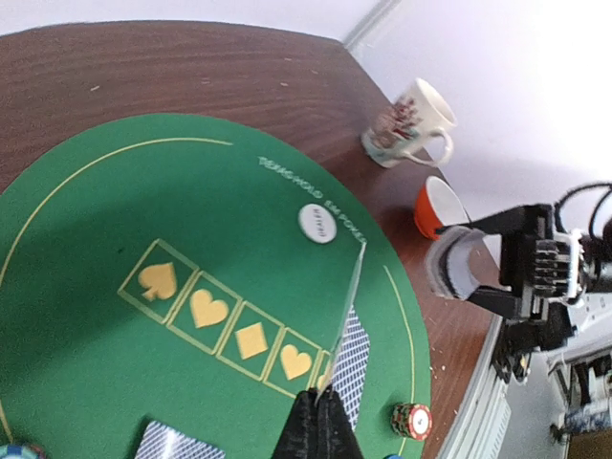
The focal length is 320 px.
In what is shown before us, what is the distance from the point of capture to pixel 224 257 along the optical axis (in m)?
0.27

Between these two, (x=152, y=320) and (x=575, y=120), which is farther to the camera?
(x=575, y=120)

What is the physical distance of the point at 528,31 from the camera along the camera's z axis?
0.48 meters

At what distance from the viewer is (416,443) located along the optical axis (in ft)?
1.01

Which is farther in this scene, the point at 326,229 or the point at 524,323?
the point at 524,323

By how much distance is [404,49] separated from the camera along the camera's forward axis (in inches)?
26.29

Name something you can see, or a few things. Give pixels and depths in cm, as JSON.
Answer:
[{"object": "dealer disc", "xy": [316, 224], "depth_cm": 35.7}, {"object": "mug", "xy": [407, 124], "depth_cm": 44.0}]

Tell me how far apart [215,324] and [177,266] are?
0.185ft

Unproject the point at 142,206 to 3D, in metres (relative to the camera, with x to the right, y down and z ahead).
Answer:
(-0.146, -0.028, 0.244)

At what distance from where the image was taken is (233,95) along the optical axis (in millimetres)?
375

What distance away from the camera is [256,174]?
339mm

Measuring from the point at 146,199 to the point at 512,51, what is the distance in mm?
726

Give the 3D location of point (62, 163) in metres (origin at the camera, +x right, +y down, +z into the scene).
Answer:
(-0.214, -0.065, 0.210)

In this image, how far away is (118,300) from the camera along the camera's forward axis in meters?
0.20

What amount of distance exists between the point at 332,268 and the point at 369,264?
0.205ft

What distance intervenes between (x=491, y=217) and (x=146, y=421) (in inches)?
11.90

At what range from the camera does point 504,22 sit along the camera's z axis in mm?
499
